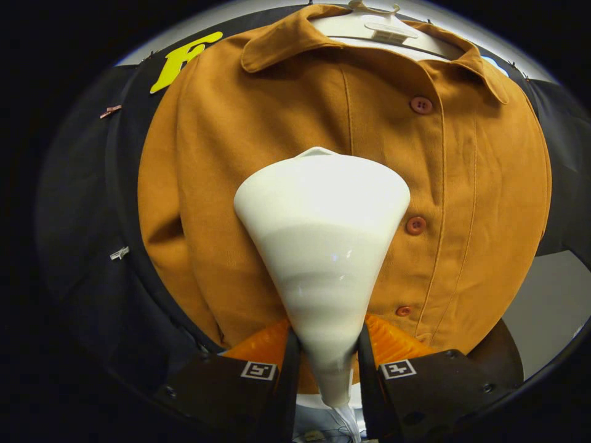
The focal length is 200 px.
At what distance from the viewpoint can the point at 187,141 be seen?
12.2 cm

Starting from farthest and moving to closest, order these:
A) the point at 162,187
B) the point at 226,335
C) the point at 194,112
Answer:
1. the point at 226,335
2. the point at 162,187
3. the point at 194,112

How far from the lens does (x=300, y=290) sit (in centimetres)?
10.1

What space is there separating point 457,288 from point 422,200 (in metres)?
0.11

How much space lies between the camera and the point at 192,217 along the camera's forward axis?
13.7 cm

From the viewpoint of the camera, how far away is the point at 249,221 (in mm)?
119

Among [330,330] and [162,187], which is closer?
[330,330]

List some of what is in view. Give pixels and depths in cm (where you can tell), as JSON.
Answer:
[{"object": "white hanger", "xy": [383, 27]}, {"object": "mustard-brown shirt", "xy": [220, 184], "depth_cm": 12.6}, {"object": "white garment steamer", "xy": [322, 246], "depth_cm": 9.9}]

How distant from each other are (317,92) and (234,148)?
0.214 feet

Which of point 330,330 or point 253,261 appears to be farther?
point 253,261

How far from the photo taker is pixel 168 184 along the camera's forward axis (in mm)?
139

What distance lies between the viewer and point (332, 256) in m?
0.10

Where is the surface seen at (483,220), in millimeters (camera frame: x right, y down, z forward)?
(147, -3, 108)

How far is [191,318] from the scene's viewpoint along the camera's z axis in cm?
18.8

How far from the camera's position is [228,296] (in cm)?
15.2

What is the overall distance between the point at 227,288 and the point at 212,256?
3.4 cm

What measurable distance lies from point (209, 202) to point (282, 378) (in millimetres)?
126

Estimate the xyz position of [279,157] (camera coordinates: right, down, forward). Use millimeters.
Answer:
(-11, -45, 117)
